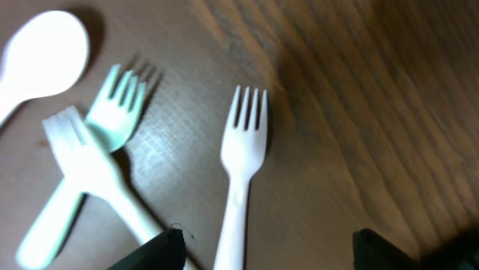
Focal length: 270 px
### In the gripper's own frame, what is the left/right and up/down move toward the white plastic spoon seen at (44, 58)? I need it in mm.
117 millimeters to the left, 54 millimeters up

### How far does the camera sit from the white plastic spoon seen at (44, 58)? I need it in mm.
140 millimeters

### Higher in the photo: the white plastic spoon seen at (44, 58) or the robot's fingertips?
the white plastic spoon seen at (44, 58)

